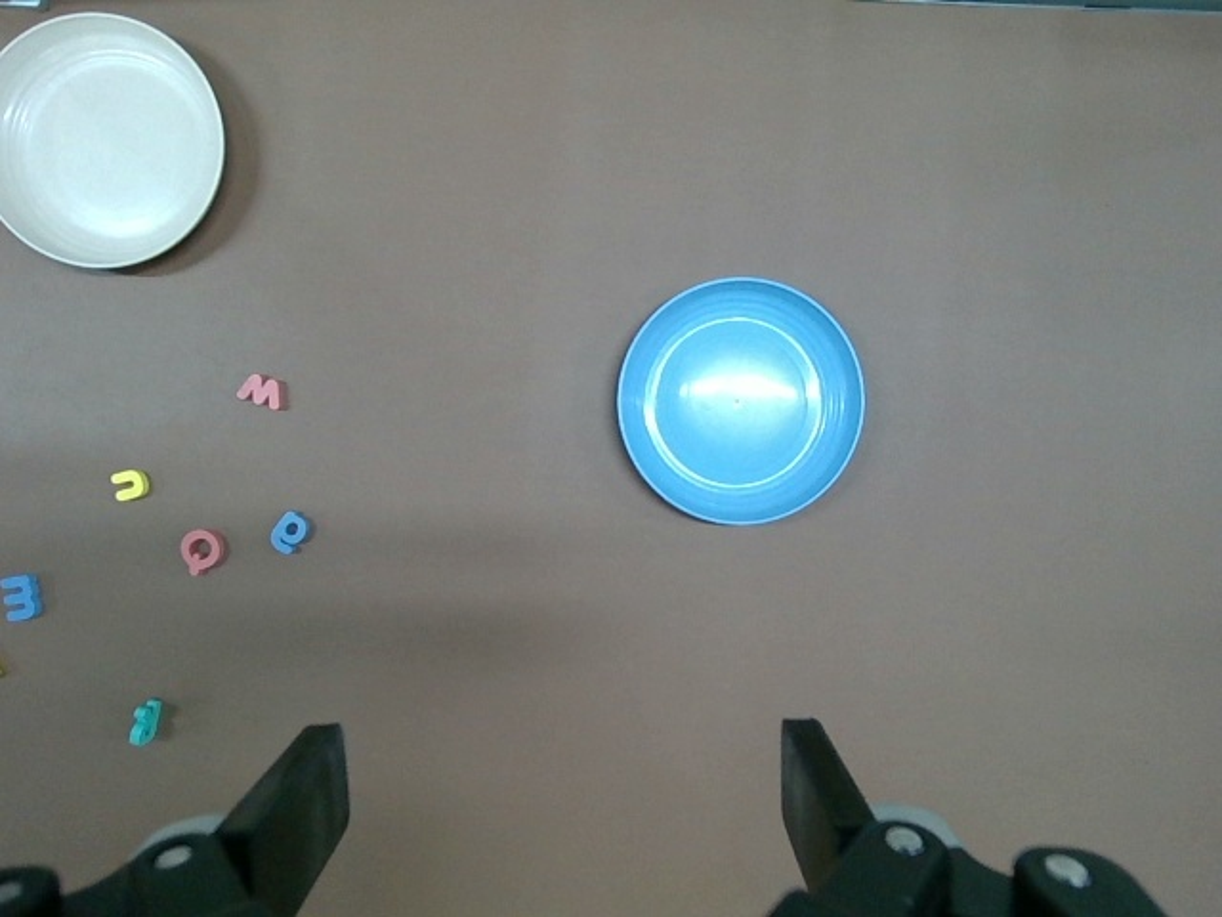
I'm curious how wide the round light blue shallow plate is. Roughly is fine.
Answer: 0.20 metres.
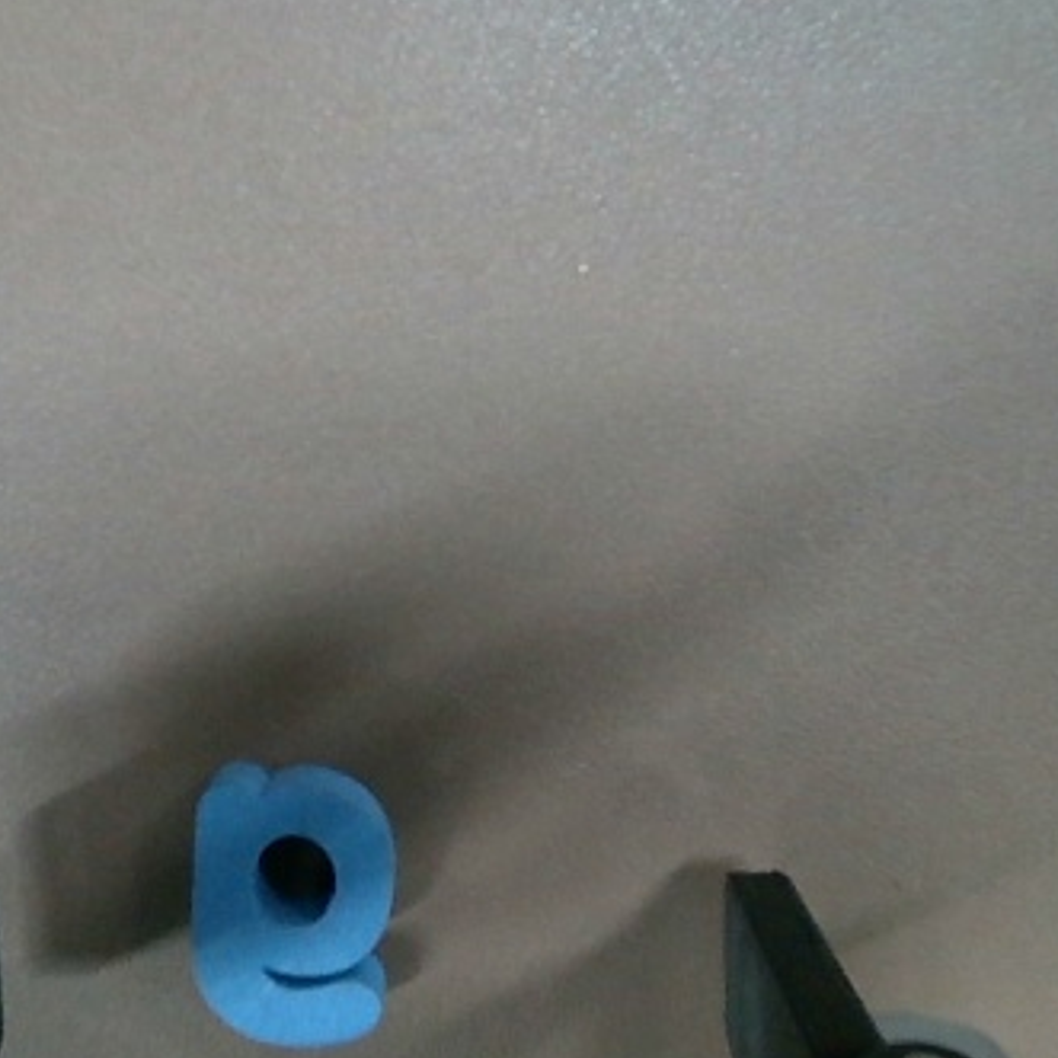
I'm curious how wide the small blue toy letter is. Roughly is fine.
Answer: 0.02 metres.
